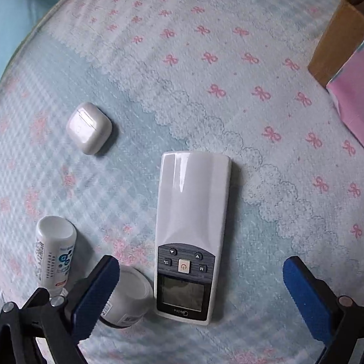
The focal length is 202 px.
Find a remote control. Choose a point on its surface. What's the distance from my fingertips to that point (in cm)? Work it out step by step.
Where the fingertips would meet: pixel (201, 257), depth: about 12.9 cm
Remote control: pixel (191, 234), depth: about 15.9 cm
Ahead = object depth - fingertip depth = 15.9 - 12.9 = 3.0 cm
Right of the fingertips: about -0.8 cm
Down from the fingertips: about -1.1 cm
Straight-line distance = sqrt(ahead^2 + right^2 + down^2) = sqrt(3.0^2 + (-0.8)^2 + (-1.1)^2) = 3.3 cm
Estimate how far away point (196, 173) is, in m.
0.155
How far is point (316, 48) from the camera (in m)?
0.108
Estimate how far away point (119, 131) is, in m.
0.180
